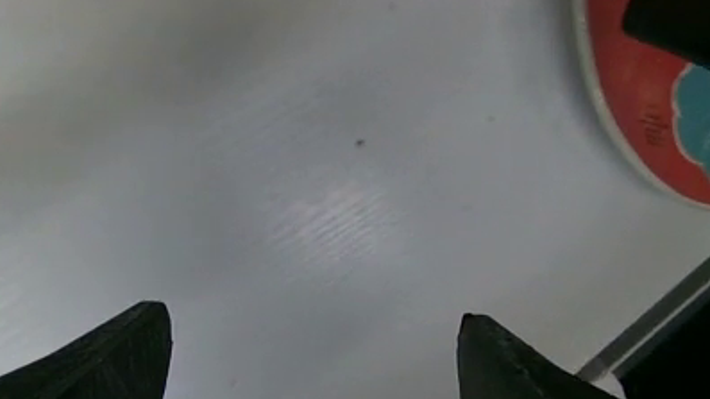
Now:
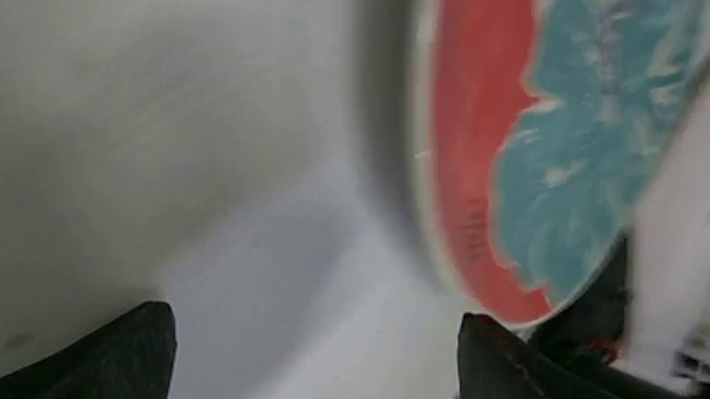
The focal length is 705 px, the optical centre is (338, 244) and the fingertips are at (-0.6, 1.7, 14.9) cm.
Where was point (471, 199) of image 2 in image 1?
[650, 104]
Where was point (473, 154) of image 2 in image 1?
[652, 75]
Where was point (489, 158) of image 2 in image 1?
[672, 79]
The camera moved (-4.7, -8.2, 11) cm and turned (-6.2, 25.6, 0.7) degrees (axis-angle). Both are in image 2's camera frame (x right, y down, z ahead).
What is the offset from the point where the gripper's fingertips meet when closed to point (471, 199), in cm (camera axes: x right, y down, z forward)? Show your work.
Same point in image 1: (650, 104)
Lens distortion: small
Corrected for the turn = (650, 104) rotated by (6.2, -25.6, -0.7) degrees = (318, 36)
Parallax in y = 36 − 199 = -163 px
Pixels from centre = 36 − 244 = -208 px
Depth = (focal length × move down − pixels from centre × move ahead) ÷ parallax = (705 × (-8.2) − (-208) × 11) ÷ (-163) = (-5781 − (-2288)) ÷ (-163) = -3493 ÷ (-163) = 21.4 cm
Right of the camera = (x − centre x) × depth ÷ focal length = (471 − 338) × 21.4 ÷ 705 = 4.0 cm
Down from the camera = (y − centre y) × depth ÷ focal length = (199 − 244) × 21.4 ÷ 705 = -1.4 cm
Offset = (right, down, depth) − fingertips = (4.0, -1.4, 21.4) − (-0.6, 1.7, 14.9) = (4.6, -3.1, 6.5) cm
Between the fingers? no
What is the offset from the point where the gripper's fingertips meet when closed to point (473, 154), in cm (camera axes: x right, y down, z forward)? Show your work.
Same point in image 1: (652, 75)
Lens distortion: small
Corrected for the turn = (652, 75) rotated by (6.2, -25.6, -0.7) degrees = (320, 8)
Parallax in x = 320 − 473 = -153 px
Pixels from centre = 320 − 338 = -18 px
Depth = (focal length × move right − pixels from centre × move ahead) ÷ parallax = (705 × (-4.7) − (-18) × 11) ÷ (-153) = (-3313.5 − (-198)) ÷ (-153) = -3115.5 ÷ (-153) = 20.4 cm
Right of the camera = (x − centre x) × depth ÷ focal length = (473 − 338) × 20.4 ÷ 705 = 3.9 cm
Down from the camera = (y − centre y) × depth ÷ focal length = (154 − 244) × 20.4 ÷ 705 = -2.6 cm
Offset = (right, down, depth) − fingertips = (3.9, -2.6, 20.4) − (-0.6, 1.7, 14.9) = (4.5, -4.3, 5.5) cm
Between the fingers? no
